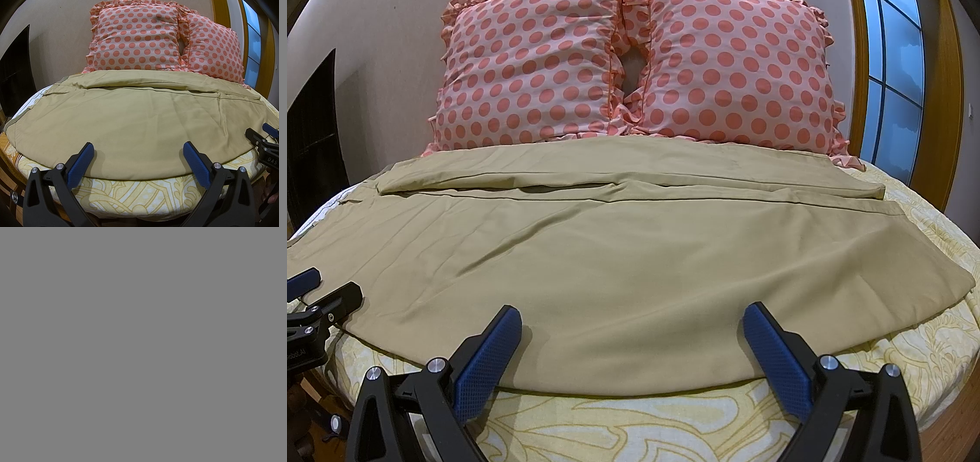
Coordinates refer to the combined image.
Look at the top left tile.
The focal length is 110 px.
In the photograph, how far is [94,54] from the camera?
428mm

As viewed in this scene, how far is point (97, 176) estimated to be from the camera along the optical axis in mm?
92

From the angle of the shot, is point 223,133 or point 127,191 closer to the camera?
point 127,191

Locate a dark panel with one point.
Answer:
[13, 69]

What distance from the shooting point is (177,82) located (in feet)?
0.85

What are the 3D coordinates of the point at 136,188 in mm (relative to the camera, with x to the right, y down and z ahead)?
(-3, 71, 86)

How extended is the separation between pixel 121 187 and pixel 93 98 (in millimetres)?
192

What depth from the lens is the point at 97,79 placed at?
287 millimetres

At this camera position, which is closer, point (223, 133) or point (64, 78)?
point (223, 133)

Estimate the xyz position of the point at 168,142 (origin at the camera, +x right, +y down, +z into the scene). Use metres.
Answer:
(0.037, 0.035, 0.128)

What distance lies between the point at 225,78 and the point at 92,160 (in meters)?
0.61

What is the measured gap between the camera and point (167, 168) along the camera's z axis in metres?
0.10

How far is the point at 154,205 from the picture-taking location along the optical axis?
6.9 centimetres

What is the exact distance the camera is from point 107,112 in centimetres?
17.8

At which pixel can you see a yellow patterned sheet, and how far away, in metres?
[139, 197], 0.077 metres

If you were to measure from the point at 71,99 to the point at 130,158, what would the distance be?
204 millimetres

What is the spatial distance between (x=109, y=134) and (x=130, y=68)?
381 mm

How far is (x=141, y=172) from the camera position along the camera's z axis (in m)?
0.10

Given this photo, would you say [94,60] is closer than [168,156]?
No
